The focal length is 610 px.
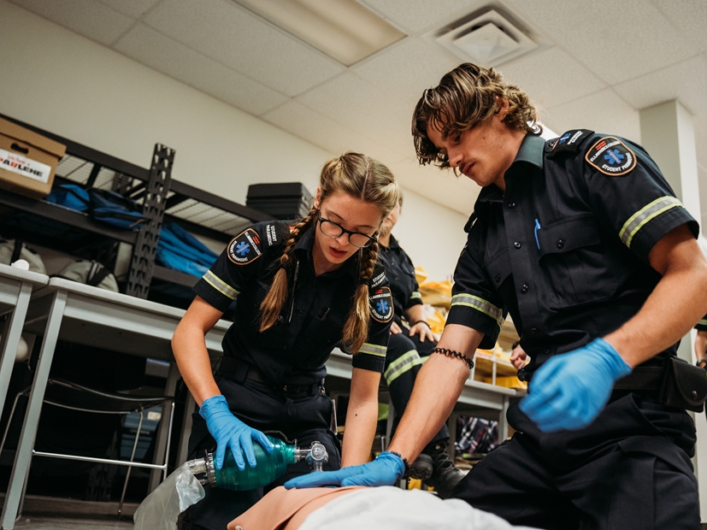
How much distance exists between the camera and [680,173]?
3.87m

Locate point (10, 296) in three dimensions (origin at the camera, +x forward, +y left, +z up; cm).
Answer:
(206, 116, -11)

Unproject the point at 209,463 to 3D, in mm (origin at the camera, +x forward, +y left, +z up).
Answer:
(1374, 325, -449)

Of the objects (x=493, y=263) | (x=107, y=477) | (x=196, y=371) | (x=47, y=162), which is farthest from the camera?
(x=107, y=477)

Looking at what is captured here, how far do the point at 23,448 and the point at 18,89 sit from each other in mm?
2487

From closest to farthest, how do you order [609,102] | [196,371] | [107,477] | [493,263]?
[493,263], [196,371], [107,477], [609,102]

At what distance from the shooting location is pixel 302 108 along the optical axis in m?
4.46

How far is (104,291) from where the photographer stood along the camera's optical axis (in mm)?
2212

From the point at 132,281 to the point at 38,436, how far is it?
0.82m

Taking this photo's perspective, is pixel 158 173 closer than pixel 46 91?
Yes

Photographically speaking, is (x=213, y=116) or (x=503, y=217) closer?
(x=503, y=217)

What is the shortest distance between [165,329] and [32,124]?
1.98 metres

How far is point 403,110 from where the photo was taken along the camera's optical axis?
4344 mm

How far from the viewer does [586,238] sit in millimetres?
1093

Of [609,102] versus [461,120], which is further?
[609,102]

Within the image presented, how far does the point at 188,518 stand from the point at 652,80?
12.1 ft

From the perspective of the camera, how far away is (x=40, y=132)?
2879 mm

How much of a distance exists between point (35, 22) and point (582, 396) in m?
3.97

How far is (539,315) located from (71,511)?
2.39 meters

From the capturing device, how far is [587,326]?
1.06 meters

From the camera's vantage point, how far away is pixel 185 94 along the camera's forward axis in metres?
4.28

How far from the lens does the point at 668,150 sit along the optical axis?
3.94m

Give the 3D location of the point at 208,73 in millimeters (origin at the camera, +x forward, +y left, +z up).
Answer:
(4102, 981, 1296)
